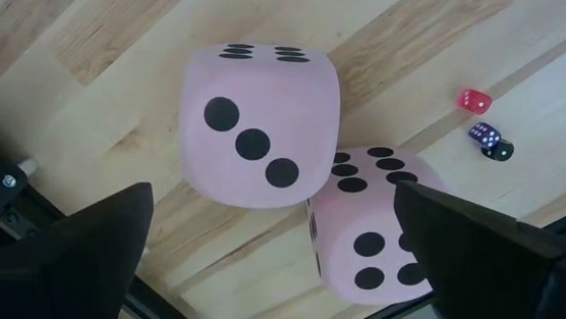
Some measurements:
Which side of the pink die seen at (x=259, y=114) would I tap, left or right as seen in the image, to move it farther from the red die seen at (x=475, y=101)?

right

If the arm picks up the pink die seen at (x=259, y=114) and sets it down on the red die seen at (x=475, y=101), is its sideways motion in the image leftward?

no

